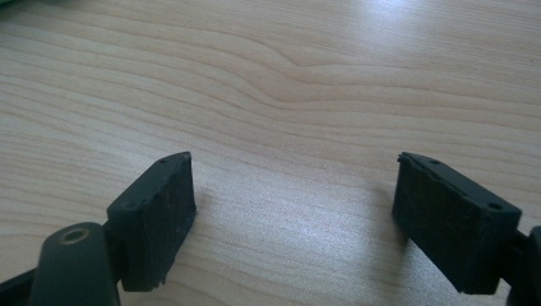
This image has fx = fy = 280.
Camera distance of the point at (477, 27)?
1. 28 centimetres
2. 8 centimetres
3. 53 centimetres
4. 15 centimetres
4

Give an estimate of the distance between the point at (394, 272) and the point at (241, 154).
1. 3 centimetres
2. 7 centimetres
2

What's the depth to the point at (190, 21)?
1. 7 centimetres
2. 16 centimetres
2

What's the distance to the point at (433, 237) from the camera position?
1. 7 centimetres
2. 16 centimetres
1

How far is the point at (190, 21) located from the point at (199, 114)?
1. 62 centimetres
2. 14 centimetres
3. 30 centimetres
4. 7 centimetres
4

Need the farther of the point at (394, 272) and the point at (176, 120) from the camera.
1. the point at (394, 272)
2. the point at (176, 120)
2

